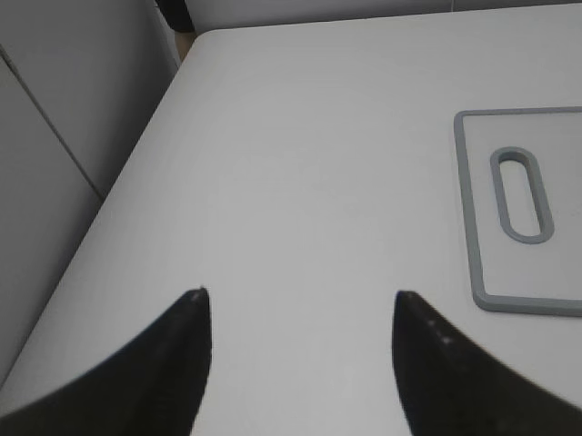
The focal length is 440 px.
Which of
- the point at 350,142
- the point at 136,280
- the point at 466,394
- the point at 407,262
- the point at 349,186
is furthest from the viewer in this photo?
the point at 350,142

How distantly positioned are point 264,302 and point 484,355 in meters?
0.30

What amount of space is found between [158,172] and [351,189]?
222mm

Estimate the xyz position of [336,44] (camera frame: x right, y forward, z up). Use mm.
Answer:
(58, 616, 220)

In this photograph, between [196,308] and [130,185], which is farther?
[130,185]

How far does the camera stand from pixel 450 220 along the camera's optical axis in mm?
401

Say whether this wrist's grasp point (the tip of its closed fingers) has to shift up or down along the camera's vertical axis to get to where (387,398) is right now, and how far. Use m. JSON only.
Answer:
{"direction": "down", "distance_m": 0.103}

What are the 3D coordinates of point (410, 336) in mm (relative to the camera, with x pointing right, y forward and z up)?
(27, 104, -31)

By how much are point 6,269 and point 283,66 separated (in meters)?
0.40

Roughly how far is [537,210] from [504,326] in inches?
4.57

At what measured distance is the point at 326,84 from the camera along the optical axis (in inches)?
22.19

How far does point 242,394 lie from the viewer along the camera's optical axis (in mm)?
333

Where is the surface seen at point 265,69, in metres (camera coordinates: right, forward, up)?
(-0.039, 0.608, 0.184)

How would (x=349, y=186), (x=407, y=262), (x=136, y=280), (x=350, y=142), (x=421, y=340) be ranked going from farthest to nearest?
(x=350, y=142) → (x=349, y=186) → (x=136, y=280) → (x=407, y=262) → (x=421, y=340)

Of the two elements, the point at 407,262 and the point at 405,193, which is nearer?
the point at 407,262

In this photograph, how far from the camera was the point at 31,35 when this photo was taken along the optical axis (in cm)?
42.1

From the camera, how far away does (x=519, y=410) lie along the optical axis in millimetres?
67

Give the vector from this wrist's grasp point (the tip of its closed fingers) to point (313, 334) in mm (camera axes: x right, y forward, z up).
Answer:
(13, 233, -71)

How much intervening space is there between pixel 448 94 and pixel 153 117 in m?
0.36

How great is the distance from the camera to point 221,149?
0.52 meters

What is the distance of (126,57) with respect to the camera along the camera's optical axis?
0.58m

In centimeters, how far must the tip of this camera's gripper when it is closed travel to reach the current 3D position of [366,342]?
24.0

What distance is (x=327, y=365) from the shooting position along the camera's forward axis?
336mm

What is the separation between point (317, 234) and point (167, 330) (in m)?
0.32

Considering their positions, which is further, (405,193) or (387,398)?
(405,193)

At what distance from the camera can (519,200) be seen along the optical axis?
0.40 metres

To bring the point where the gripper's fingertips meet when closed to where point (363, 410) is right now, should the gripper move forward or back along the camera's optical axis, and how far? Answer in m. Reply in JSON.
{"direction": "forward", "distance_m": 0.193}
